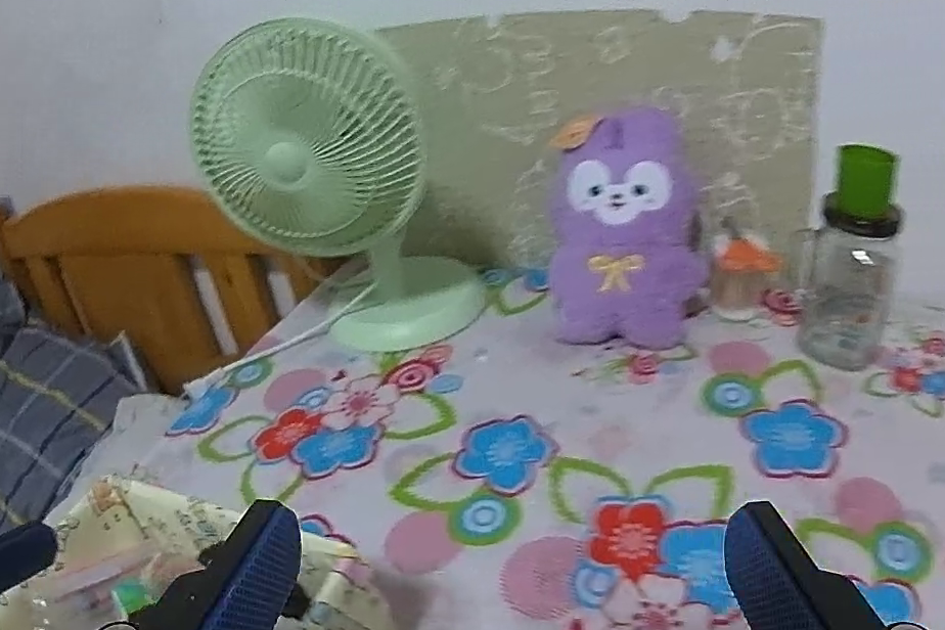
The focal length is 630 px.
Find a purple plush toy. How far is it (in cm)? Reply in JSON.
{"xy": [626, 271], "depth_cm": 53.3}
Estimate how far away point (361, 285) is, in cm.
68.2
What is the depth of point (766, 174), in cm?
57.1
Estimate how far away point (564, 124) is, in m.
0.613
